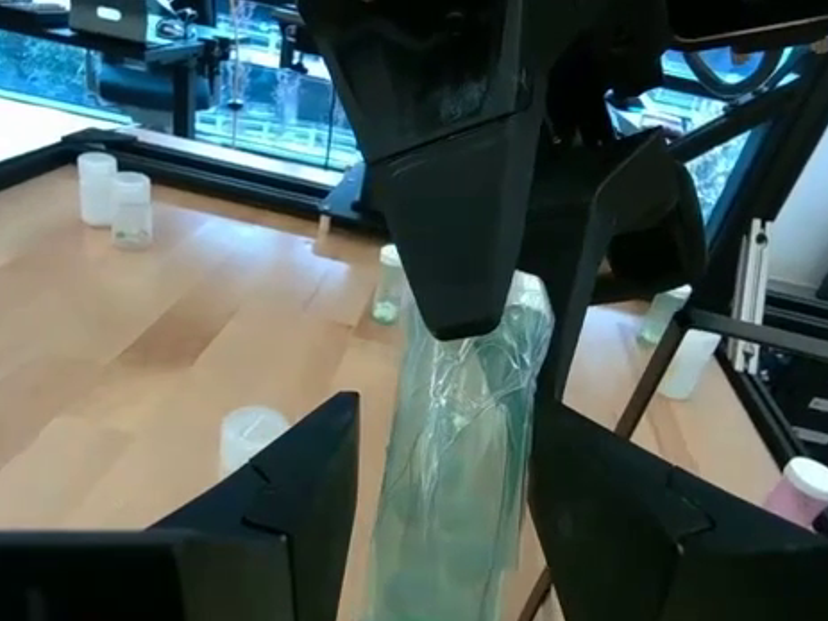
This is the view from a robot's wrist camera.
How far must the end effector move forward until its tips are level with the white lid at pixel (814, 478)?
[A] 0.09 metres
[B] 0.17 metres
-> [B]
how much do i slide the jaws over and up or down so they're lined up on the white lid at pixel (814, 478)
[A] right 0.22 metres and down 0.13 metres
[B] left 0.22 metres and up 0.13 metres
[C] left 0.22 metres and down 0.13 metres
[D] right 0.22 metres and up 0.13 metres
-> [A]
